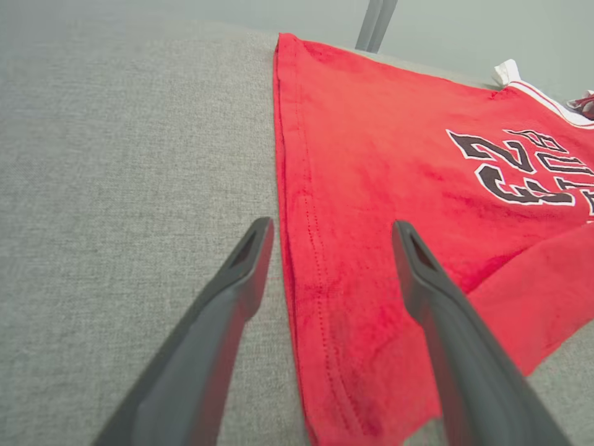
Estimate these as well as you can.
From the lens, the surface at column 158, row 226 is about 14.9 cm away.
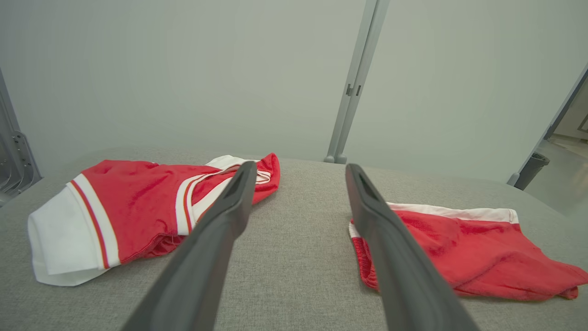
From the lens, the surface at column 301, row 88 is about 68.4 cm away.
